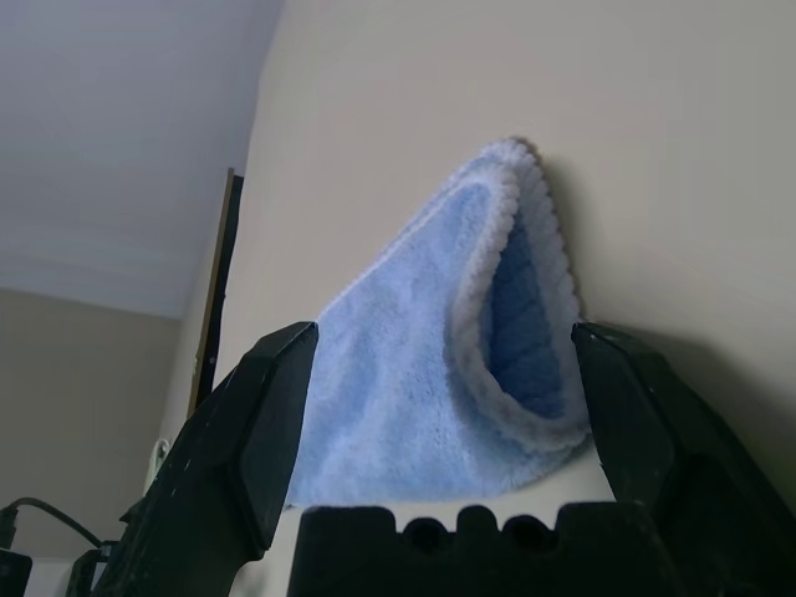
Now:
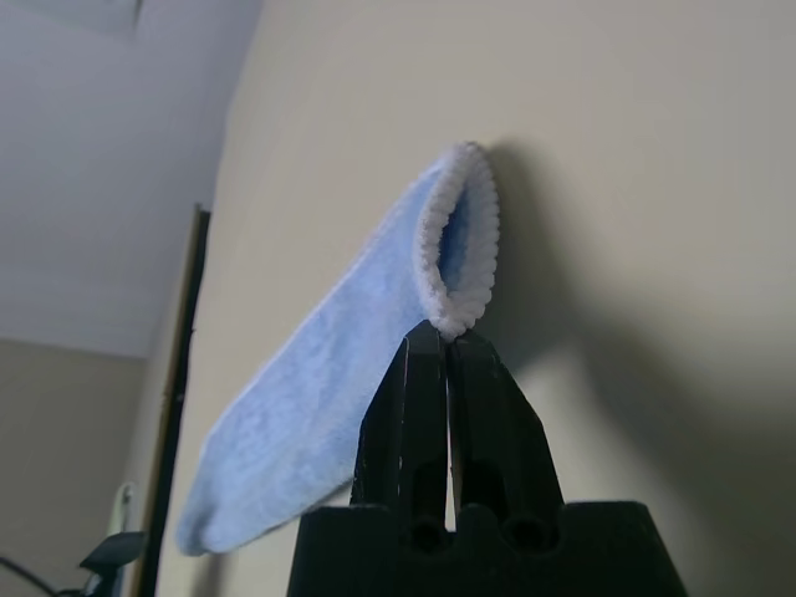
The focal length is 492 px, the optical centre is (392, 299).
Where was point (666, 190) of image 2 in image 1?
[749, 202]
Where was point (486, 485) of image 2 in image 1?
on the gripper
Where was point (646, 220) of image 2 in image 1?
[721, 235]
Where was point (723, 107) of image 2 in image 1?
out of view
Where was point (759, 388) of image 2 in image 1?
out of view
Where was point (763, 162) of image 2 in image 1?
out of view
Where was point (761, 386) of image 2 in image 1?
out of view
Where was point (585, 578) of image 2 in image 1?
on the gripper
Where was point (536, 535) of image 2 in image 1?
on the gripper
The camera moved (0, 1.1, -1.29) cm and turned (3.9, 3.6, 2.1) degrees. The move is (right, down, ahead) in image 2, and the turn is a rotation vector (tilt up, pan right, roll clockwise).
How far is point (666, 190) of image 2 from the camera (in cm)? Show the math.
In image 1: (749, 202)
Lens distortion: small
With the camera's turn undone = (749, 202) rotated by (-3.9, -3.6, -2.1) degrees = (697, 228)
Parallax in y = 228 - 190 = 38 px
Pixels from centre = 228 - 299 = -71 px
Depth = (focal length · move down - pixels from centre · move ahead) / parallax = (492 · 1.1 - (-71) · (-1.29)) / 38 = (541.2 - 91.59) / 38 = 449.61 / 38 = 11.8 cm
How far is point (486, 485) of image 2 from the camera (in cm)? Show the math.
In image 1: it moves with the camera, so can't triangulate
Estimated depth ≈ 8.1 cm
